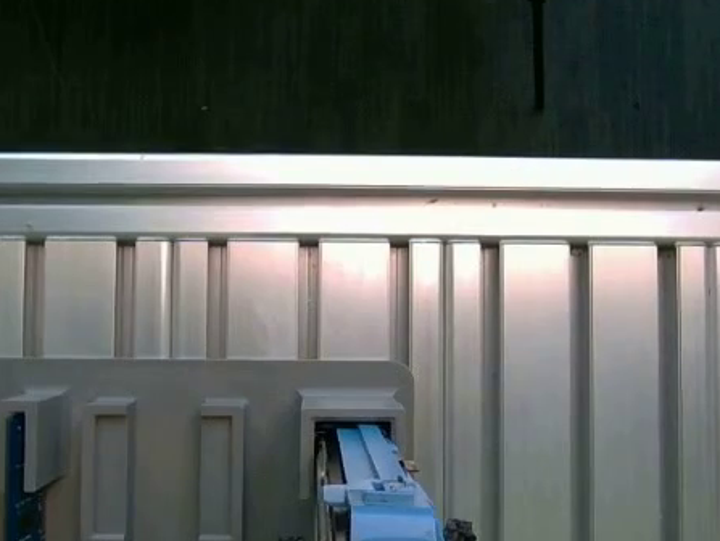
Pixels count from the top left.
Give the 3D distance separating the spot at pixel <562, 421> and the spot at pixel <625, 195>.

about 4.1 inches

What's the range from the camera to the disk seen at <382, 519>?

about 4.8 inches

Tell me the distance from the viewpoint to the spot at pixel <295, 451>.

about 10.3 inches

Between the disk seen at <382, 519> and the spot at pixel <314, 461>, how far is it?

about 4.4 inches

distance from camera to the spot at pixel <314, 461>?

about 9.1 inches

